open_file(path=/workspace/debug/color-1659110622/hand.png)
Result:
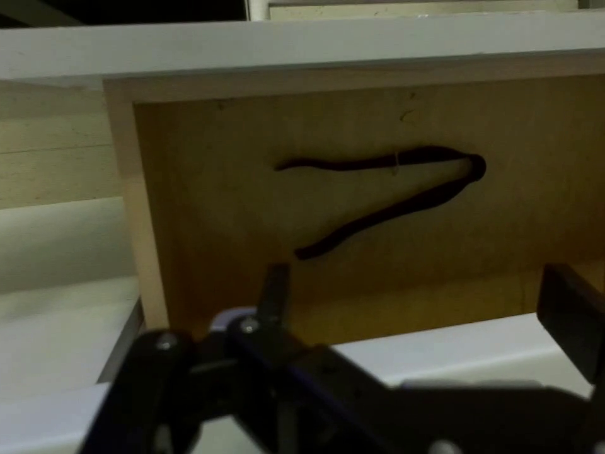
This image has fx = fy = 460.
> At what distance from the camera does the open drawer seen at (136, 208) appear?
about 0.244 metres
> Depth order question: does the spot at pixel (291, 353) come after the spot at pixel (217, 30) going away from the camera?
no
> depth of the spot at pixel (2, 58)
about 0.193 metres
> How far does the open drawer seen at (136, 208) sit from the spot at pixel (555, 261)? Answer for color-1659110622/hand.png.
about 0.356 metres
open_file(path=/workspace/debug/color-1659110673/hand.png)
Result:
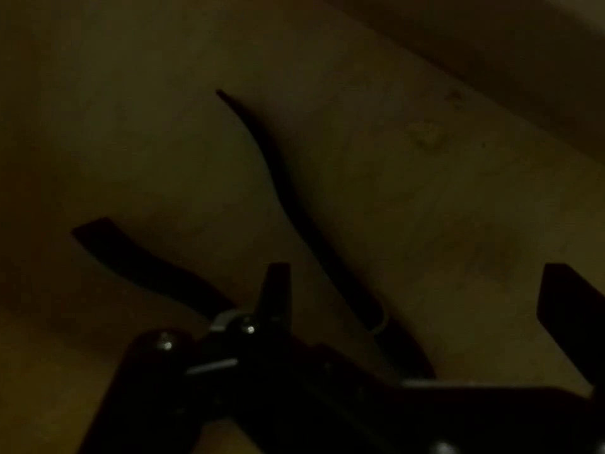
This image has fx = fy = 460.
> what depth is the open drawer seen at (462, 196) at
about 0.171 metres
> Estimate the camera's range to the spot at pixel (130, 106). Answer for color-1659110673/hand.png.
about 0.170 metres
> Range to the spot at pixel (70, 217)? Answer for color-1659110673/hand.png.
about 0.180 metres
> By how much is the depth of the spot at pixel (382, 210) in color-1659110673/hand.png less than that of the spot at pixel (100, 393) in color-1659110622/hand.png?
0.051 metres
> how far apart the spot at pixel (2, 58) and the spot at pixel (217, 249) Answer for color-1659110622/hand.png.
about 0.187 metres
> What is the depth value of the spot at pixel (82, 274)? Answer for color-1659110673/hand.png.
about 0.185 metres
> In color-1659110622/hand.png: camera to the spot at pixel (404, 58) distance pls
about 0.219 metres
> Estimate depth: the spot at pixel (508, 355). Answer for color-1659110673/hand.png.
about 0.185 metres
